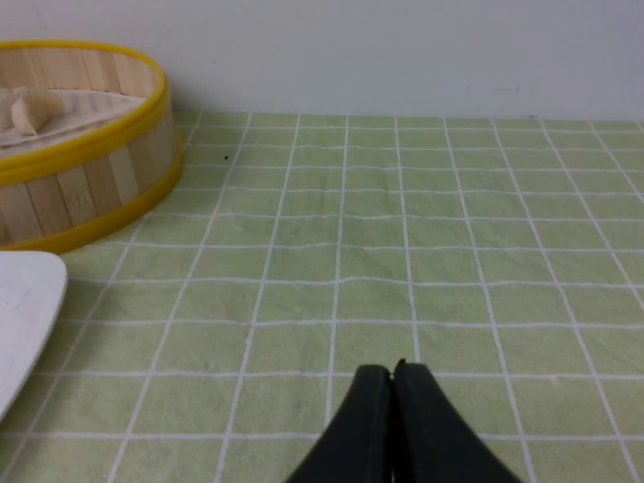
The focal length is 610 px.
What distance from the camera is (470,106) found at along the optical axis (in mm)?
598

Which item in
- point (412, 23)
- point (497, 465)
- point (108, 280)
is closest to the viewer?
point (497, 465)

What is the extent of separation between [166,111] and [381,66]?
0.703 ft

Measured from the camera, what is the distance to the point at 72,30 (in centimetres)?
59.3

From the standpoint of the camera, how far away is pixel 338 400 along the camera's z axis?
312 millimetres

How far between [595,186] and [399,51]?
220 mm

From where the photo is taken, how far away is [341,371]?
327mm

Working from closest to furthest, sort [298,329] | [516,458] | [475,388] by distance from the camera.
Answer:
[516,458]
[475,388]
[298,329]

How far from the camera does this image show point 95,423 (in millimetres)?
307

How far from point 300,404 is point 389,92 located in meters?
0.376

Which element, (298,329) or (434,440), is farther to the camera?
(298,329)

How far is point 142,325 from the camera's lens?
0.364 metres

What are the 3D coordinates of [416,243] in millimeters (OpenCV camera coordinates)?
(67, 1, 426)

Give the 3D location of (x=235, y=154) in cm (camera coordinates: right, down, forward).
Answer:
(-7.6, -7.6, 54.5)

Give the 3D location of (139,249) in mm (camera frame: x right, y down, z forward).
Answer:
(-124, 5, 429)

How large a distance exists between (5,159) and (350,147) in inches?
10.84

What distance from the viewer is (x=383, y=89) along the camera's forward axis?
59.6 cm

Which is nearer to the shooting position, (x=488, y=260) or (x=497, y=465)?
(x=497, y=465)

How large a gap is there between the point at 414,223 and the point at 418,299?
0.089 meters

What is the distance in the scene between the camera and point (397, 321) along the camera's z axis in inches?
14.12

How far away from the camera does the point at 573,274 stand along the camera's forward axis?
0.391m

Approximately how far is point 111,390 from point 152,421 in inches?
1.32
